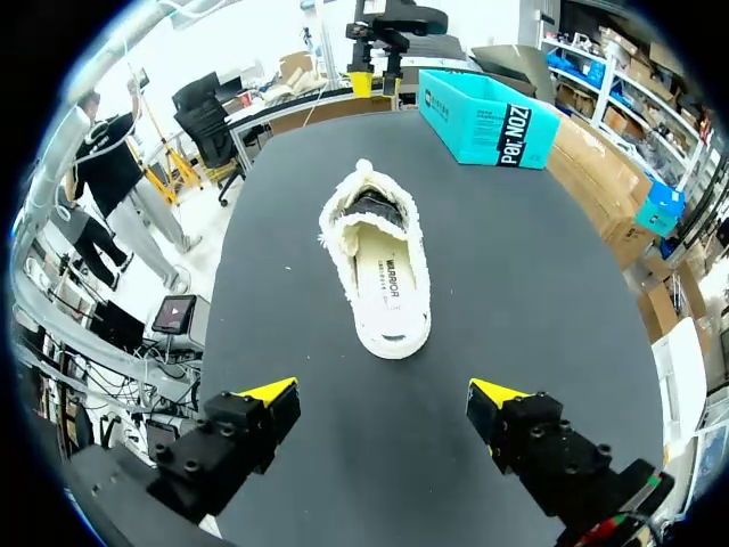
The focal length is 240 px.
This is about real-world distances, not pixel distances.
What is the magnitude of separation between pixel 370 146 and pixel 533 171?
14.64 inches

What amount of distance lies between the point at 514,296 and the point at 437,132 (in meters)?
0.438

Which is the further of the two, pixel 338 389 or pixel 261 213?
pixel 261 213

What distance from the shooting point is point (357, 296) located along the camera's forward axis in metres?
0.220

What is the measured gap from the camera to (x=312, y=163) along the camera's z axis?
1.449 ft

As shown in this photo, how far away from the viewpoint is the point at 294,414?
0.088 meters

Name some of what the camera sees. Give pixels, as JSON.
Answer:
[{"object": "pale printed insole", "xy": [387, 285]}]

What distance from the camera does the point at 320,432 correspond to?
20.5 centimetres

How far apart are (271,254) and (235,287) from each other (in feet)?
0.239

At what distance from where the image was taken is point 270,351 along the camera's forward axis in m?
0.250

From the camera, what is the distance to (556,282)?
0.883 ft

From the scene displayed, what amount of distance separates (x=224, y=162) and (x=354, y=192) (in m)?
1.994

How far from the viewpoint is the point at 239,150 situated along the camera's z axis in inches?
42.32

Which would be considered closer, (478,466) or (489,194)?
(478,466)

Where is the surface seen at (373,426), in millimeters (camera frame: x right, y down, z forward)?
(-6, 132, 206)

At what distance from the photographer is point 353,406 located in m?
0.218

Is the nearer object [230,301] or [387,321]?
[387,321]

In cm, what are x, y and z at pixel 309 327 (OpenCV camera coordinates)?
(-8.0, 4.2, 26.3)
